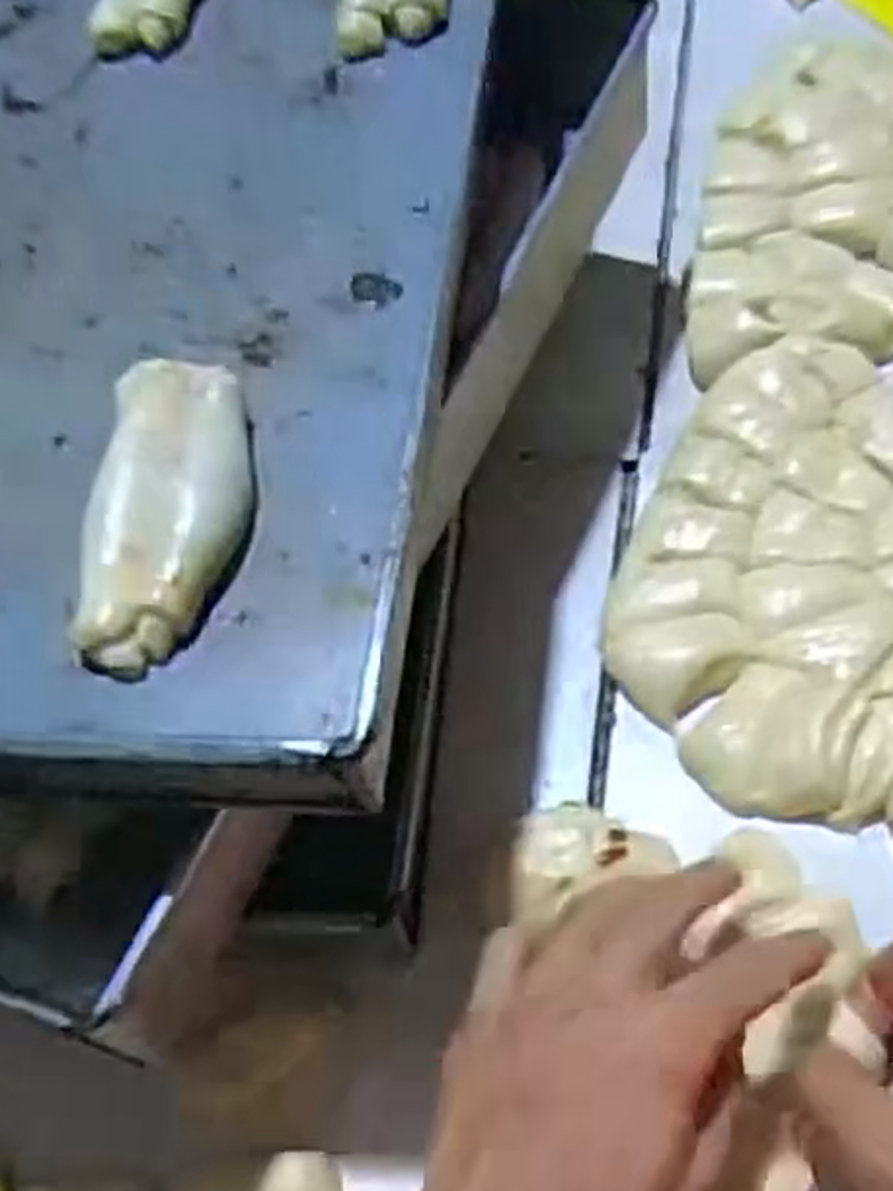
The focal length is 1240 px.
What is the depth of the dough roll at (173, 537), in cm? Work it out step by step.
Endpoints: (204, 363), (129, 679)
True size ≈ 10.0 cm
Size in the image = √((204 - 129)² + (679 - 363)²) = 325 px
Distance = focal length · true size / size in the image = 1240 · 10.0 / 325 = 38.2 cm
